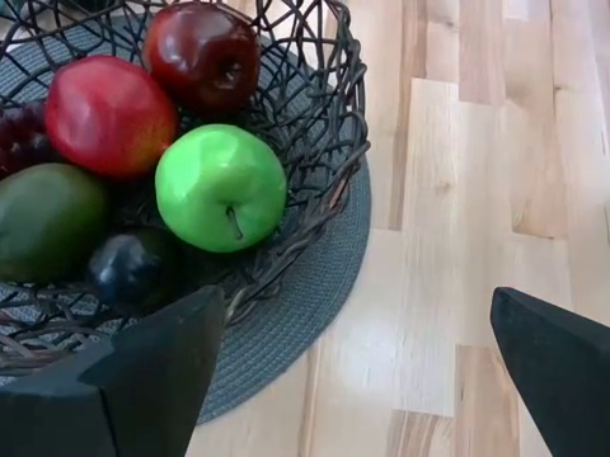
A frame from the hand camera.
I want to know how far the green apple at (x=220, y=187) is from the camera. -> Its depth is about 9.4 inches.
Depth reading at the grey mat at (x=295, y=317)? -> About 11.8 inches.
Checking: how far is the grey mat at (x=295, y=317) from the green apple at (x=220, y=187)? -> Approximately 4.5 inches.
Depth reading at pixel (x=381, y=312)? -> Close to 12.0 inches.
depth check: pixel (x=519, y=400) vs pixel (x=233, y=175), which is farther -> Pixel (x=519, y=400) is deeper.
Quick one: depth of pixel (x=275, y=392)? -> It's about 11.2 inches away.
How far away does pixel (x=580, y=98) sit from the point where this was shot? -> Approximately 15.1 inches.
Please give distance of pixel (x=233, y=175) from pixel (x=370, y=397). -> Approximately 7.1 inches.
